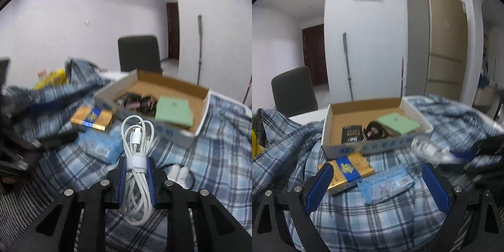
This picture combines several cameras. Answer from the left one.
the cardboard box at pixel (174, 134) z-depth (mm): 183
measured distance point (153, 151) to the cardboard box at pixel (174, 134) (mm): 45
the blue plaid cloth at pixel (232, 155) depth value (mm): 153
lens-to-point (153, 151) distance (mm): 195
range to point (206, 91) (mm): 252
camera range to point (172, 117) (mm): 203
